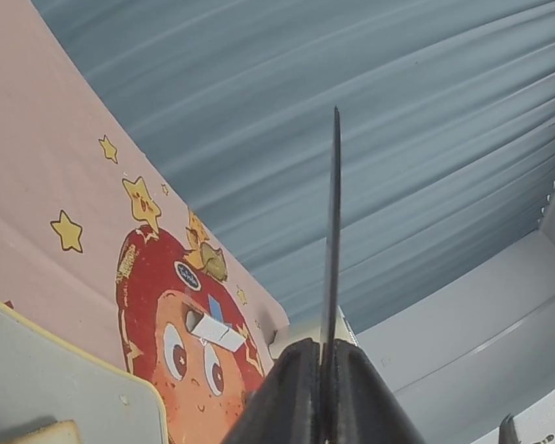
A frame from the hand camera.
Which of point (540, 284) or point (320, 173) is the shorter distance from the camera? Answer: point (320, 173)
In this picture, how far from the camera is point (455, 170) (metres)? Leave out the unit. Answer: 1.65
If I'm looking through this camera, how far away is point (501, 14) (metres)? Leave out the unit. Answer: 1.00
Given 0.8 metres, is point (420, 144) nearer the camera than that? True or false? Answer: false
Report the depth value at point (119, 25). (Unit: metres) Leave out the unit. Answer: 0.76
Please give distance of point (420, 144) from point (320, 173). (Unit: metres) Leave out the unit. Answer: 0.49
Not the pixel distance, the real one: how far is point (305, 279) from point (540, 284) (metres)? Leave out the unit. Answer: 2.33
